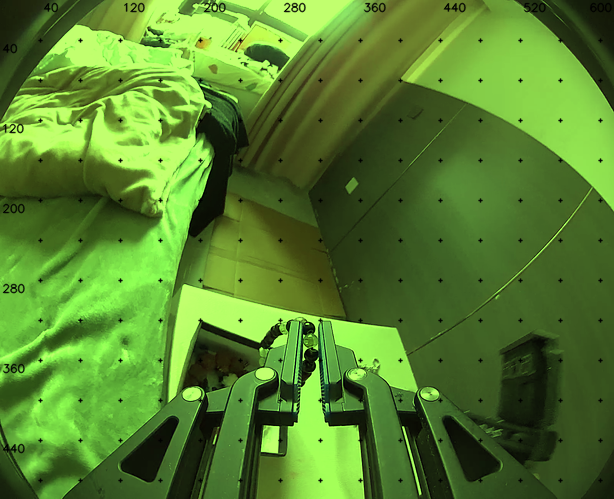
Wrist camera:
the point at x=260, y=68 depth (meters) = 1.099
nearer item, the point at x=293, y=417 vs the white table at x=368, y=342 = point at x=293, y=417
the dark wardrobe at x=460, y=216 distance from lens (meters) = 0.756
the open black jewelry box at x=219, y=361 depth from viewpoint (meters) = 0.226
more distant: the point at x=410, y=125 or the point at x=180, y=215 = point at x=410, y=125
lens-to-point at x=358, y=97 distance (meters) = 1.225
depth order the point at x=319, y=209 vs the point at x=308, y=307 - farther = point at x=319, y=209
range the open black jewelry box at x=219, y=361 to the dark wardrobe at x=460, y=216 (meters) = 0.911
